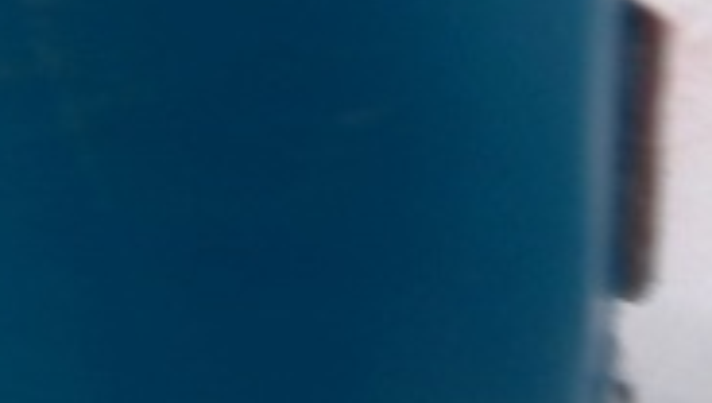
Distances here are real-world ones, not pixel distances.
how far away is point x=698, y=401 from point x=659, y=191 ~67 millimeters.
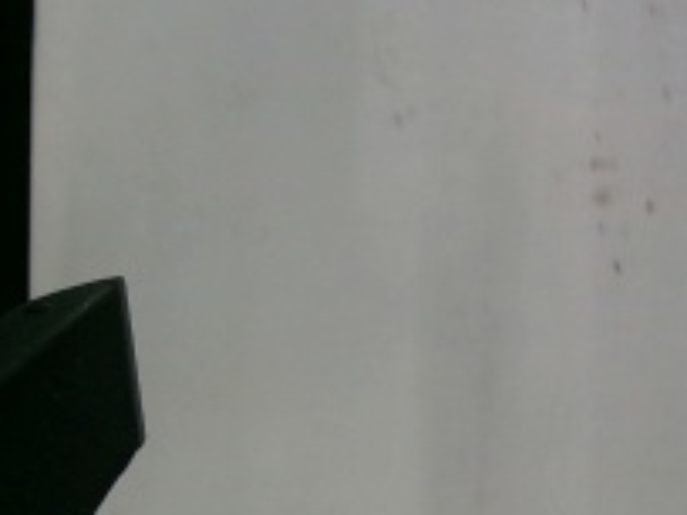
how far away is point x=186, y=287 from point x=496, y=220 ~100 millimeters.
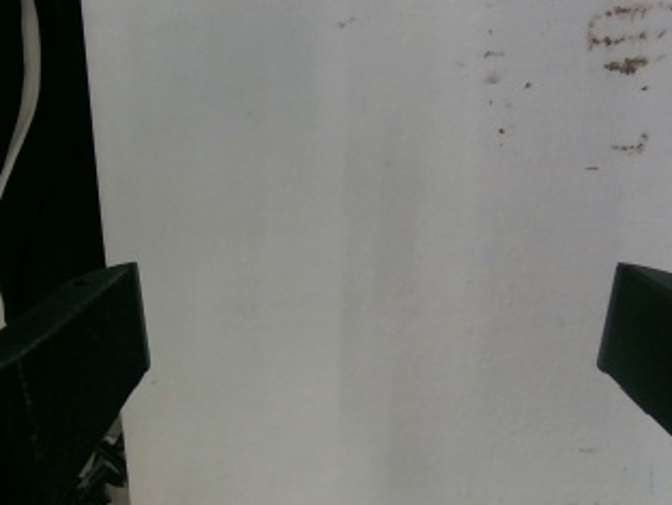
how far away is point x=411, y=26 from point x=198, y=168 ~113 millimeters.
